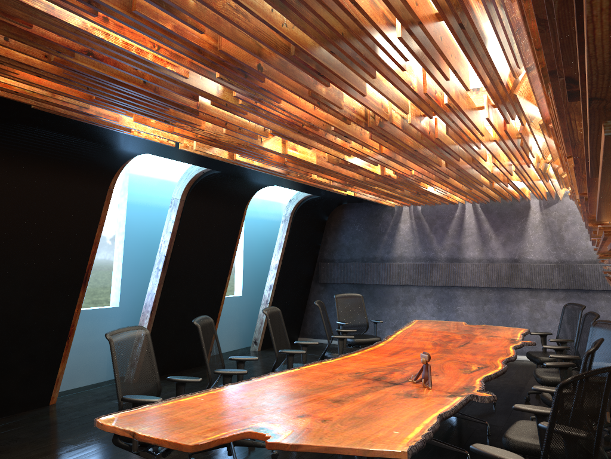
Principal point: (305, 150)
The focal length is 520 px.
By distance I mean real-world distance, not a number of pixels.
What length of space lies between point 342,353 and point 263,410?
3645 millimetres

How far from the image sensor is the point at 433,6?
9.58 feet

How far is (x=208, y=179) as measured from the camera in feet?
26.2

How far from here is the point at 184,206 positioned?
312 inches

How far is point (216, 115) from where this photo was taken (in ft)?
14.3

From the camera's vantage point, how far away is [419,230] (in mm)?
11041

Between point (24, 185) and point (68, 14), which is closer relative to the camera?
point (68, 14)

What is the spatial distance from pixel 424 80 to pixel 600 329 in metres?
3.09

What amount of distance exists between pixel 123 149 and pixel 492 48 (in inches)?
180

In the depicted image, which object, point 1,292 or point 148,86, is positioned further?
point 1,292

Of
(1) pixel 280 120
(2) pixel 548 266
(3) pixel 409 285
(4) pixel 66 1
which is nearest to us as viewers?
(4) pixel 66 1

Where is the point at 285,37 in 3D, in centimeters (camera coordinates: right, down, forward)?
(-11, -61, 282)

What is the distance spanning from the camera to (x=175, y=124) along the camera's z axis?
182 inches

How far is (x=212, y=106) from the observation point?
4319 mm

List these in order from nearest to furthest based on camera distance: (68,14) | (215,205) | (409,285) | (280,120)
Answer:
(68,14) → (280,120) → (215,205) → (409,285)

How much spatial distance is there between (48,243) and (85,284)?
864 millimetres

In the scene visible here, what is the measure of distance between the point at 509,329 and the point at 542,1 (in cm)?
728

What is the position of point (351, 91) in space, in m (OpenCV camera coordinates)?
(0.33, -0.43, 3.74)

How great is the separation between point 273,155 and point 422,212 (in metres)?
5.80

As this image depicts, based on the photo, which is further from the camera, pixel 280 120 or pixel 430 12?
pixel 280 120

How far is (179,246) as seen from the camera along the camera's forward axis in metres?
7.97

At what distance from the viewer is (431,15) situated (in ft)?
9.27

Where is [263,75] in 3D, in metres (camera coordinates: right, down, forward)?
(-0.27, -0.49, 3.38)
